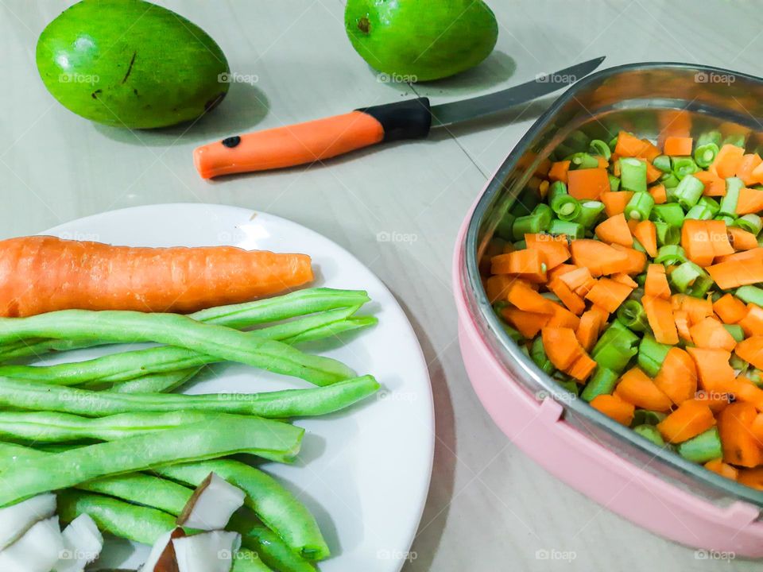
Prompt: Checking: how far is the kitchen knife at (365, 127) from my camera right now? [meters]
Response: 0.450

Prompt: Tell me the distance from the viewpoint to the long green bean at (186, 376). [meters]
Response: 0.364

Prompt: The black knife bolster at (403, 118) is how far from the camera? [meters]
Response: 0.455

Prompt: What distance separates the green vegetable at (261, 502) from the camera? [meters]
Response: 0.327

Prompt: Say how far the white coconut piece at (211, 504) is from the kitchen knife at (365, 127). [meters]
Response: 0.215

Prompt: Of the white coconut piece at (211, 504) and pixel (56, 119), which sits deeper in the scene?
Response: pixel (56, 119)

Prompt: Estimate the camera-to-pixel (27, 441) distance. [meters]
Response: 0.343

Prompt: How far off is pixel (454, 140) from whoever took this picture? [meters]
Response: 0.473

